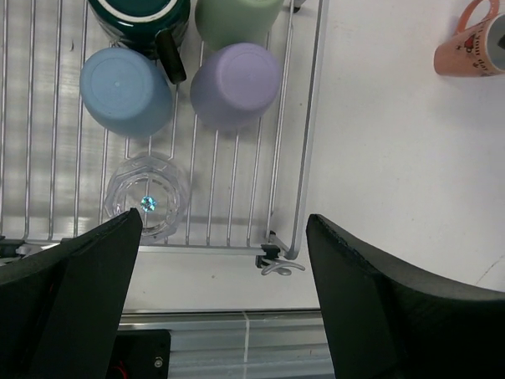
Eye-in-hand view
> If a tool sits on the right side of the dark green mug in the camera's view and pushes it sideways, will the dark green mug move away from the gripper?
yes
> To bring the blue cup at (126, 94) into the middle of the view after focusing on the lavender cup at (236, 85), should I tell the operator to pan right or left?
left
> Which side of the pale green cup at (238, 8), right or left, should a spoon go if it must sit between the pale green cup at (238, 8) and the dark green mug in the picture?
left
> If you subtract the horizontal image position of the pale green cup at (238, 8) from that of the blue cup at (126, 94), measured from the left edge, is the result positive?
no
